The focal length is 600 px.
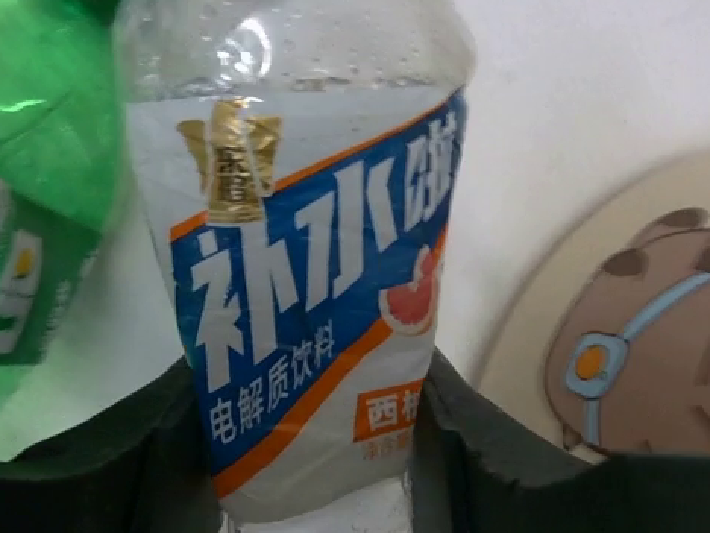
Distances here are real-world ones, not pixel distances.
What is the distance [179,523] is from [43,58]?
84 millimetres

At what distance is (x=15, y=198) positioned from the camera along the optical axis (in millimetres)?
102

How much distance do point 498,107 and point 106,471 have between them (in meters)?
0.153

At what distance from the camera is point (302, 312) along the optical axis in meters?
0.099

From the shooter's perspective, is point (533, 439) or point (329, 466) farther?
point (329, 466)

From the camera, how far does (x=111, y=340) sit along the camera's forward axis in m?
0.158

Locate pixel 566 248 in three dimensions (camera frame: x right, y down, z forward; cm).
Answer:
(6.5, -0.6, 18.4)

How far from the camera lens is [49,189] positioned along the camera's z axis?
10.9 centimetres

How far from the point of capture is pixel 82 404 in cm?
16.0

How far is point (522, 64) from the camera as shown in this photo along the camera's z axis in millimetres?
180

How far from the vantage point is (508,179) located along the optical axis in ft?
0.621

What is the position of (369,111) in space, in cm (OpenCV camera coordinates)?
(0.2, -2.3, 8.9)

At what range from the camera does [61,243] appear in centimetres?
11.5

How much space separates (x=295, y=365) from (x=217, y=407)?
0.016m

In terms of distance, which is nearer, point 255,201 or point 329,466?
point 255,201

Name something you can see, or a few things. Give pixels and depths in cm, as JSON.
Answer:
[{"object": "blue-labelled bottle", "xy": [317, 257], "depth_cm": 9.6}, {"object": "bin", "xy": [681, 318], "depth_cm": 13.7}]

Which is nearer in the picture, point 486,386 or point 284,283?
point 284,283

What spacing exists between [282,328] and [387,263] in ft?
0.067
